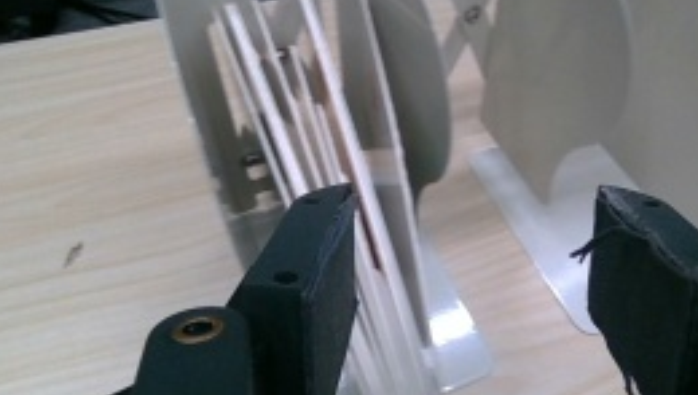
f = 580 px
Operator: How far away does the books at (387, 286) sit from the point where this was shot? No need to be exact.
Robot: The depth is 146 mm.
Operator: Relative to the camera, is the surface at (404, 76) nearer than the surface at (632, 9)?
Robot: yes
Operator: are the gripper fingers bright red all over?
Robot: No, they're black
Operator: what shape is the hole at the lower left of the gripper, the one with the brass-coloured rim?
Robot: Round
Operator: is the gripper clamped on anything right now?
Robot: No, the jaws are open
